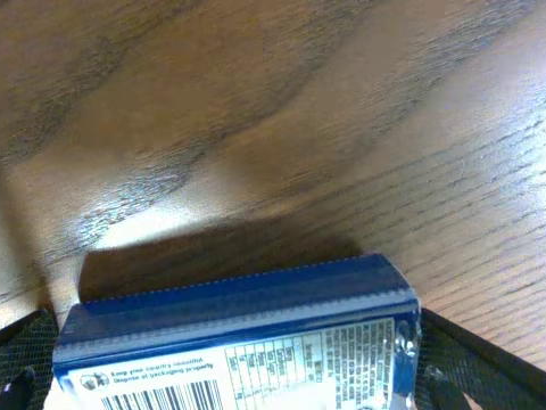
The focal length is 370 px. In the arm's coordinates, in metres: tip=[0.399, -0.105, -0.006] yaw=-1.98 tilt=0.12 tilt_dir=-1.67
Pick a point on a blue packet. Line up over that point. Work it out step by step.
Blue packet: pixel (292, 337)
Where the gripper would land: (222, 339)
Gap right in the image: about 0.014 m
Gap up in the image: about 0.014 m
Image right, in the arm's axes = (cos(yaw), sin(yaw)) = (cos(-1.98), sin(-1.98)) = (-0.398, -0.917)
Image up, in the arm's axes = (-sin(yaw), cos(yaw)) = (0.917, -0.398)
Move = gap right * image right + gap up * image up = 0.014 * (-0.398, -0.917) + 0.014 * (0.917, -0.398) = (0.007, -0.018) m
Goal = tip + move = (0.399, -0.105) + (0.007, -0.018) = (0.406, -0.123) m
Distance to move = sqrt(0.007^2 + (-0.018)^2) = 0.019 m
Lined up before the move (within 0.02 m)? 0.019 < 0.02, so yes
